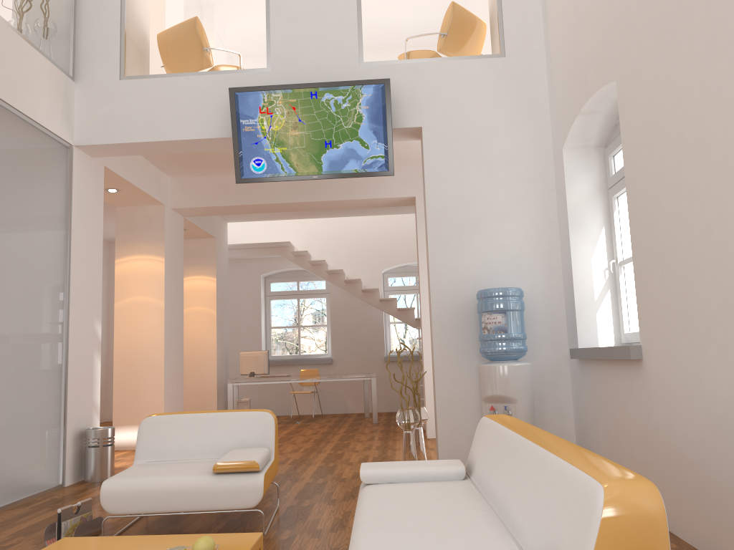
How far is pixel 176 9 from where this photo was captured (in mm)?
5903

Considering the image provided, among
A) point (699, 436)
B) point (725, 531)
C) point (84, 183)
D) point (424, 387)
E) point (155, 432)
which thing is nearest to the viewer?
point (725, 531)

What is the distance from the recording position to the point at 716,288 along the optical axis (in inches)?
110

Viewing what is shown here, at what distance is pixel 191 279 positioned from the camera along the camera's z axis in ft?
33.2

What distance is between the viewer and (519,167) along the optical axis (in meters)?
5.52

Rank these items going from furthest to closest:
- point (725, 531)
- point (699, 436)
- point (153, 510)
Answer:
point (153, 510) → point (699, 436) → point (725, 531)

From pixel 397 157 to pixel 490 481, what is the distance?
5.53m

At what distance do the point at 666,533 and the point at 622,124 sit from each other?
9.52 ft

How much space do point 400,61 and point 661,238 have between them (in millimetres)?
3190

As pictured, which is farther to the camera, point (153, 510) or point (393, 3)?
point (393, 3)

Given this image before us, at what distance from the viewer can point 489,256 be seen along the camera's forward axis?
214 inches

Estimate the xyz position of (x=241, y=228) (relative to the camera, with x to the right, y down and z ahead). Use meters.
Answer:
(-2.40, -0.89, 12.17)

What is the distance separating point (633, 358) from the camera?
3.68 m

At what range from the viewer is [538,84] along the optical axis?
5603 millimetres

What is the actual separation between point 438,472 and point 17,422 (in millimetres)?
3387

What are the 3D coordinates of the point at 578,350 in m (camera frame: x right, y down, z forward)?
(1.58, 0.57, 4.75)

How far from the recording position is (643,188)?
356 centimetres

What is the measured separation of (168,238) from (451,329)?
432cm

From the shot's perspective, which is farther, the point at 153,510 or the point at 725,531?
the point at 153,510

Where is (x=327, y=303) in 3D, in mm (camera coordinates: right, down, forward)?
(-765, 545, 12230)

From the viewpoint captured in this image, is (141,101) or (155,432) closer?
(155,432)

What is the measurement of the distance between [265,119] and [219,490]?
3.19m

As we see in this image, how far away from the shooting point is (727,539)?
2.79 meters
